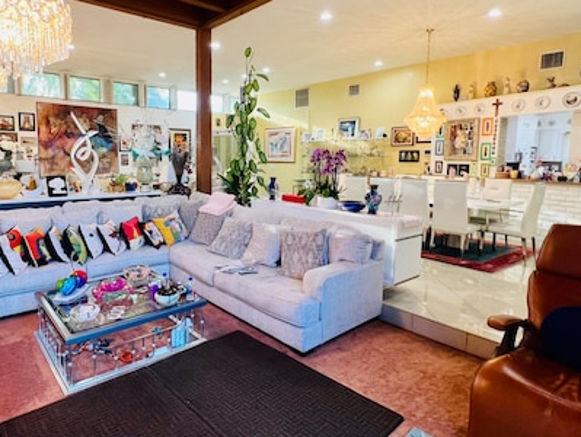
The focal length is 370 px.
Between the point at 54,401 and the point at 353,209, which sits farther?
the point at 353,209

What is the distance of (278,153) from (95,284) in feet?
25.0

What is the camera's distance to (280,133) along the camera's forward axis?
993cm

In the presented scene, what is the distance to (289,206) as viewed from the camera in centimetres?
401

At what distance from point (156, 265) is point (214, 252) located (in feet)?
2.17

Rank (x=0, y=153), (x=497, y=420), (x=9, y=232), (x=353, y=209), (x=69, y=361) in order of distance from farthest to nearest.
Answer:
(x=0, y=153)
(x=353, y=209)
(x=9, y=232)
(x=69, y=361)
(x=497, y=420)

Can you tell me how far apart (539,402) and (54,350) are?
2744mm

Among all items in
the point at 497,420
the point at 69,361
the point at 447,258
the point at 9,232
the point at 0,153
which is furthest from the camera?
the point at 0,153

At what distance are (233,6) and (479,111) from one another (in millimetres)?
4424

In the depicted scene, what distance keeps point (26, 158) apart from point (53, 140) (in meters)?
0.64

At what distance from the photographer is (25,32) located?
2.53 metres

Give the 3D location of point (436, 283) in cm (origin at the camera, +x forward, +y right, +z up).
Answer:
(399, 143, -63)

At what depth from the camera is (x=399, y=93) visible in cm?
746

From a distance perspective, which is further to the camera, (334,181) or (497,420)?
(334,181)

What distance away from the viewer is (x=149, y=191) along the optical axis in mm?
4771

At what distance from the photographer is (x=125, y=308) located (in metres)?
2.52

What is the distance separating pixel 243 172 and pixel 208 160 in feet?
2.55

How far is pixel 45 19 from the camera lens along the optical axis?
2592 millimetres

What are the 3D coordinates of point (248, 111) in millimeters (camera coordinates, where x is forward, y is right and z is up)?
(4148, -505, 1226)

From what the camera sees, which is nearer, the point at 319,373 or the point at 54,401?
the point at 54,401

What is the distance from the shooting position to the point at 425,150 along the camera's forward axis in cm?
730

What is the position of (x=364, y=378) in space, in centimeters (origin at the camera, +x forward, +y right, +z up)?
(251, 45, -100)

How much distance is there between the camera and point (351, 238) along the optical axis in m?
3.03
